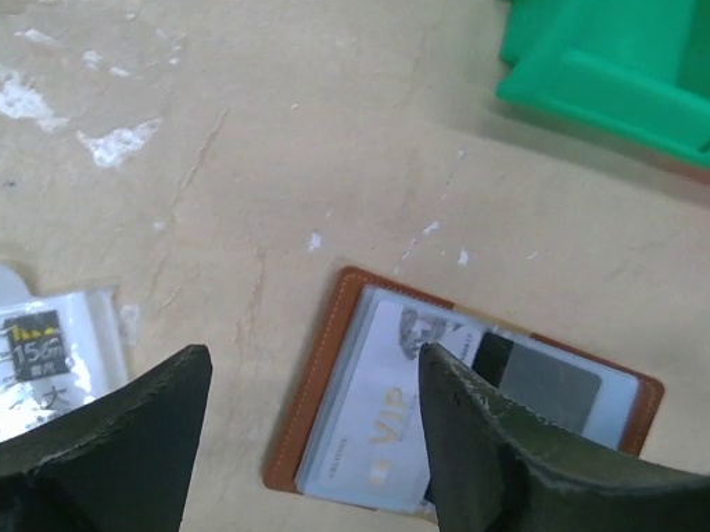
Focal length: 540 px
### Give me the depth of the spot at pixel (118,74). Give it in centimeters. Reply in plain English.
The camera is separated from the spot at pixel (118,74) by 20.2 centimeters.

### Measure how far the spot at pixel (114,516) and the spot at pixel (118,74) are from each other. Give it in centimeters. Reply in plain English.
The spot at pixel (114,516) and the spot at pixel (118,74) sit about 17.2 centimeters from each other.

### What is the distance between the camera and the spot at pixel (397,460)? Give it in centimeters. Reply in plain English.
The spot at pixel (397,460) sits 24.1 centimeters from the camera.

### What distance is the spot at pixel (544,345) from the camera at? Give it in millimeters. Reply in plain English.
From the viewpoint of this photo, the spot at pixel (544,345) is 245 millimeters away.

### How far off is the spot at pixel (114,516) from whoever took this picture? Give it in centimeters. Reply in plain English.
The estimated depth of the spot at pixel (114,516) from the camera is 8.3 centimeters.

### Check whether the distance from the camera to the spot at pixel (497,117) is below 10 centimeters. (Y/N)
N

